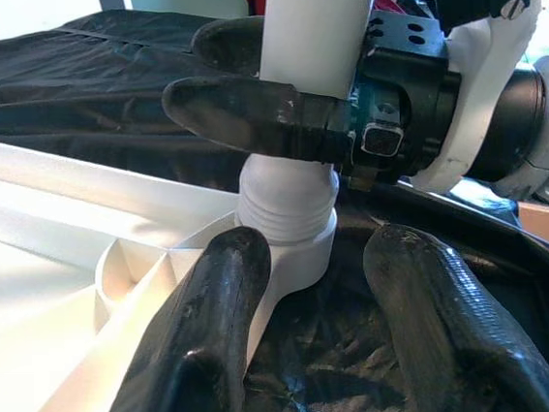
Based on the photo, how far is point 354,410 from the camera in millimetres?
138

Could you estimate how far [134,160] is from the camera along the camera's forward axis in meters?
0.268

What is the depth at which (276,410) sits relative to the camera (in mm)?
140

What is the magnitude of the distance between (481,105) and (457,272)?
2.59 inches

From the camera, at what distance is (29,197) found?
221 millimetres

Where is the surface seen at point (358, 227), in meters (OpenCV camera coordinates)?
(0.046, 0.012, 0.212)

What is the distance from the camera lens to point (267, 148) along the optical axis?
12.1cm

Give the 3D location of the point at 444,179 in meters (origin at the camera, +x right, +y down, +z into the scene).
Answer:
(0.058, -0.009, 0.130)

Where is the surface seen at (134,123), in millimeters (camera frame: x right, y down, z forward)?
(-111, -65, 313)

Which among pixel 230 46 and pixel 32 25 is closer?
pixel 230 46

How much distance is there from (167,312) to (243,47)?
0.131m

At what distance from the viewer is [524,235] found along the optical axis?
202 millimetres

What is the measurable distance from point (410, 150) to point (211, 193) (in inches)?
3.99

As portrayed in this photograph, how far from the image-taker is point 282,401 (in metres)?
0.142

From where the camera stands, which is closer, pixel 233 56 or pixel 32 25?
pixel 233 56

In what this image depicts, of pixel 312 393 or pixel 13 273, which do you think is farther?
pixel 13 273

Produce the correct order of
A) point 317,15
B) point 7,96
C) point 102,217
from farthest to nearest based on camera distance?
point 7,96, point 102,217, point 317,15

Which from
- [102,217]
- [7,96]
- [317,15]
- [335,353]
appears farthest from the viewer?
[7,96]

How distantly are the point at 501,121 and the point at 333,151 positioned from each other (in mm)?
56

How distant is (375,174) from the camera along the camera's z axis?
0.435 feet

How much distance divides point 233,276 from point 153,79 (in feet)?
1.188

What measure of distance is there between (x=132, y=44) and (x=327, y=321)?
1.484 feet

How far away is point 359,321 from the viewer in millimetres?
168
